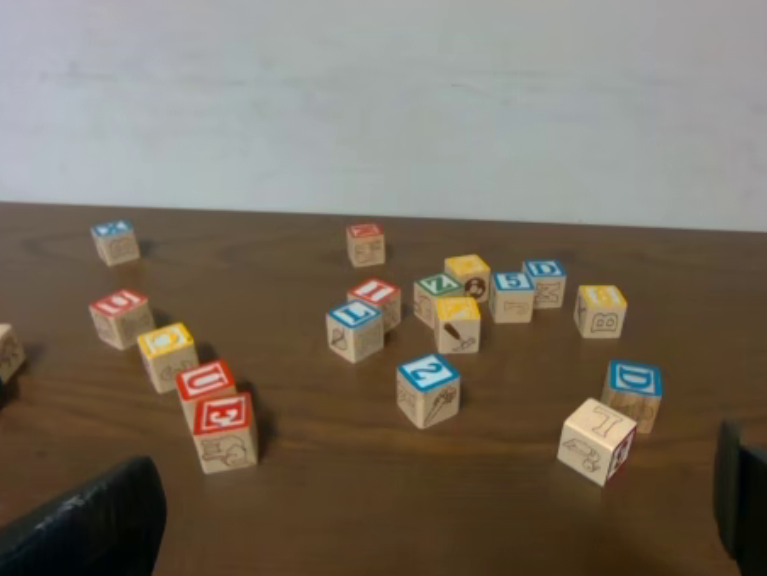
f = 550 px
<question>The pale block at (632, 396) within 0.1 m of the fingers' ends?</question>
<answer>no</answer>
<question>How much reach is still needed along the approach axis to get level with the pale wooden cube at (598, 430)?</question>
<answer>about 0.173 m</answer>
<question>L/R offset to the pale wooden cube at (598, 430) from the tips?</question>
<answer>0.089 m right</answer>
